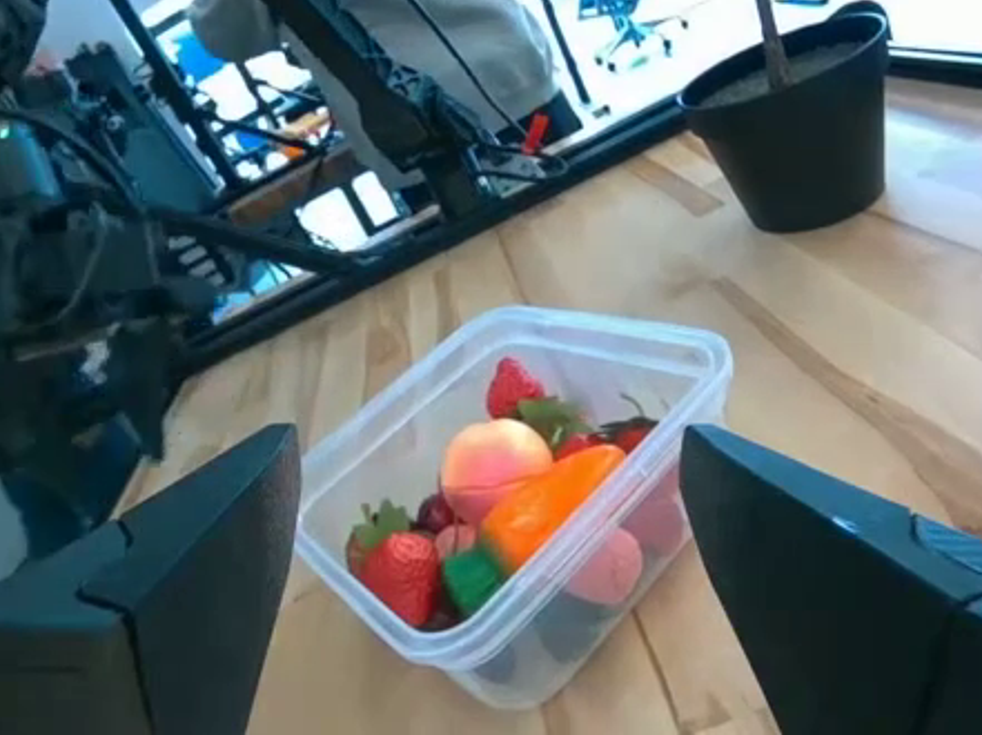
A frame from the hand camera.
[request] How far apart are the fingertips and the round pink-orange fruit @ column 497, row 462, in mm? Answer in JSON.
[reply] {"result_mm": 209}
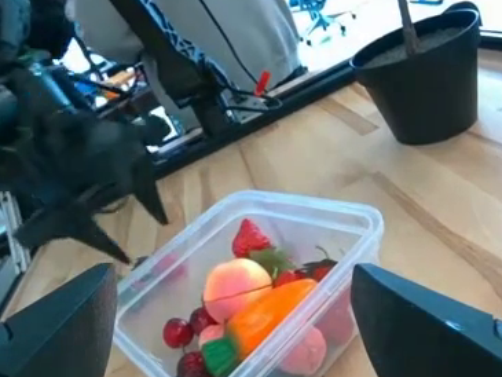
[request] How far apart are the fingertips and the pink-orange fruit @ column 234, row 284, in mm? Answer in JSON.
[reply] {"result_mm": 210}
